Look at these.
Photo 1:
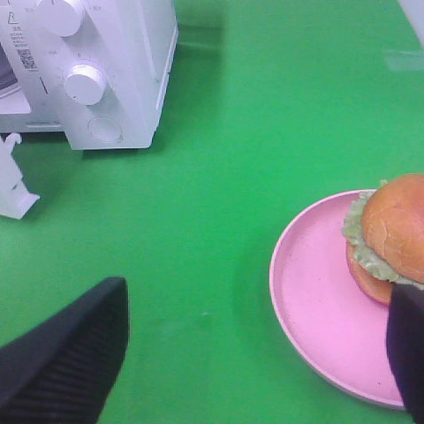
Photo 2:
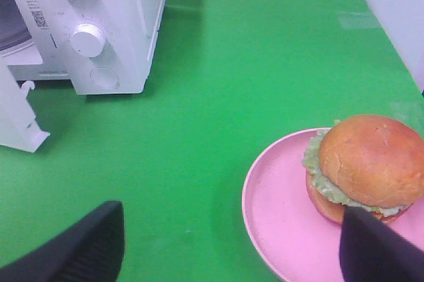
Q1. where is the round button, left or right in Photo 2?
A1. left

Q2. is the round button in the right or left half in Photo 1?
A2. left

